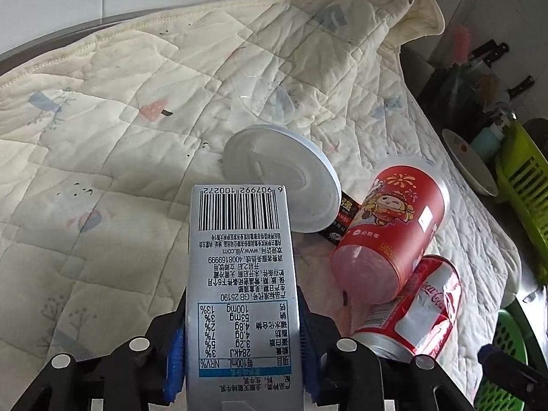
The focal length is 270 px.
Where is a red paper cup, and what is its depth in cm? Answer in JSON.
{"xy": [391, 231], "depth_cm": 16.0}
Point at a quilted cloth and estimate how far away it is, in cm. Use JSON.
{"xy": [65, 160], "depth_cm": 20.6}
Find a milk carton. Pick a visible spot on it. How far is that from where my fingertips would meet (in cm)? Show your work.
Where the fingertips would meet: pixel (243, 295), depth: about 13.1 cm
Milk carton: pixel (241, 313), depth: about 9.2 cm
Ahead = object depth - fingertip depth = 9.2 - 13.1 = -3.9 cm
Right of the fingertips: about 0.0 cm
Down from the fingertips: about -0.4 cm
Straight-line distance = sqrt(ahead^2 + right^2 + down^2) = sqrt((-3.9)^2 + 0.0^2 + (-0.4)^2) = 3.9 cm
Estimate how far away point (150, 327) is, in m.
0.086
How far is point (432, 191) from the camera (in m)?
0.183
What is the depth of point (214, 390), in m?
0.079
